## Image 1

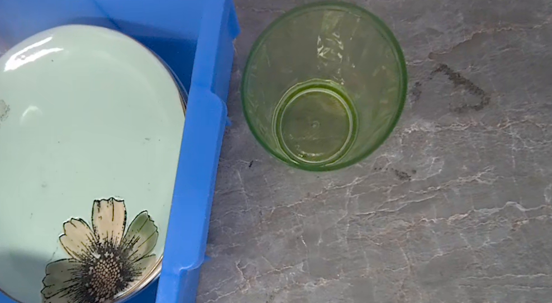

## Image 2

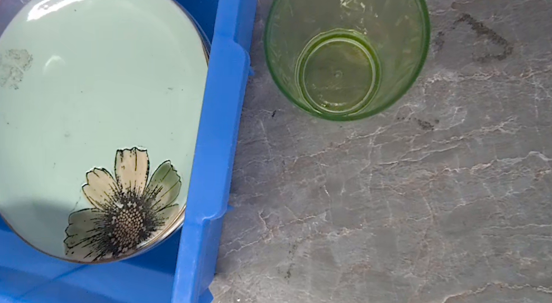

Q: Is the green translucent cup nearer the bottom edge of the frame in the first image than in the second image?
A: yes
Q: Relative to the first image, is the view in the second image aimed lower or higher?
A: lower
